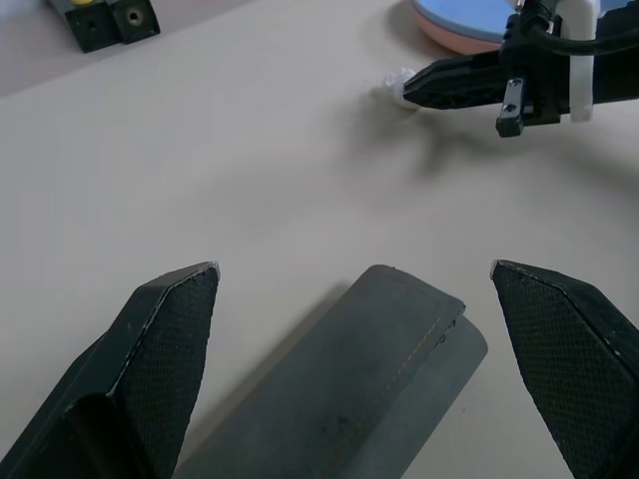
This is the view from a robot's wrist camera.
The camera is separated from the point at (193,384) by 8 centimetres.
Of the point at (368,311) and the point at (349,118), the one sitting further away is the point at (349,118).
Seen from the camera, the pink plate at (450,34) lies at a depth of 33 centimetres.
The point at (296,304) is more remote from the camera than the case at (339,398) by 6 centimetres.
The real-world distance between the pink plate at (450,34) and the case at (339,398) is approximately 32 centimetres.
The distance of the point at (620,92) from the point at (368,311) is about 19 centimetres.
